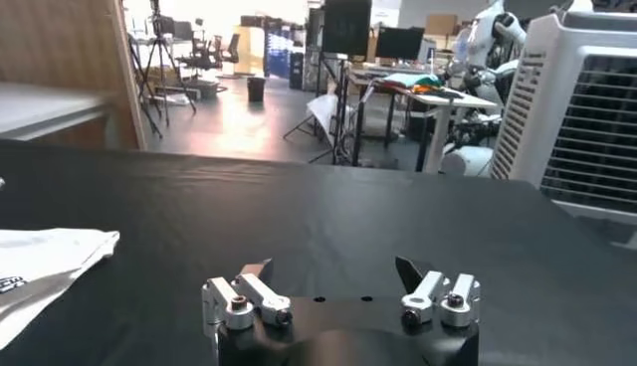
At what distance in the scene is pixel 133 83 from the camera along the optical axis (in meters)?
1.09

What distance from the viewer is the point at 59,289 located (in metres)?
0.32

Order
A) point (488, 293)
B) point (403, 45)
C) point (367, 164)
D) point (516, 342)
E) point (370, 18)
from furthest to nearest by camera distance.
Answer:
point (403, 45), point (367, 164), point (370, 18), point (488, 293), point (516, 342)

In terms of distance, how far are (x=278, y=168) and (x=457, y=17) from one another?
263.99 inches

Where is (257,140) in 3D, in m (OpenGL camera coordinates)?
(-0.656, 0.494, -3.386)

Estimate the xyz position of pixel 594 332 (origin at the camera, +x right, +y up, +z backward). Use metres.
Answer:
(0.266, -0.140, -0.315)

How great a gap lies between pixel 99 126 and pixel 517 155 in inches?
57.91

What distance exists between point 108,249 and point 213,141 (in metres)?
3.05

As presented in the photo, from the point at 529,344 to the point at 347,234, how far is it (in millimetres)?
226

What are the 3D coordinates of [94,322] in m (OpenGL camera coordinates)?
(-0.201, -0.119, -0.287)

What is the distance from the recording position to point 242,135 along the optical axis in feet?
11.44

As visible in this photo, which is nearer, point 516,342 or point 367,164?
point 516,342

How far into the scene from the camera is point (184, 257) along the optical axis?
1.230 feet

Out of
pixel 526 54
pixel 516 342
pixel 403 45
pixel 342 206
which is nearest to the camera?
pixel 516 342

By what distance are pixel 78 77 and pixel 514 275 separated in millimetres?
1619

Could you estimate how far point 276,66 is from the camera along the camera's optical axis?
618.7 cm

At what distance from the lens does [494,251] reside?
427 mm

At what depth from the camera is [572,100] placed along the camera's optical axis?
37.83 inches

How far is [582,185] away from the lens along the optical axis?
3.376ft

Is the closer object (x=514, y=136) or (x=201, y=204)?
(x=201, y=204)

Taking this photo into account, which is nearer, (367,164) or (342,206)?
(342,206)

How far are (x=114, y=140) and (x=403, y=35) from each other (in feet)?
11.09

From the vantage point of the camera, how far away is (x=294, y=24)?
19.256ft
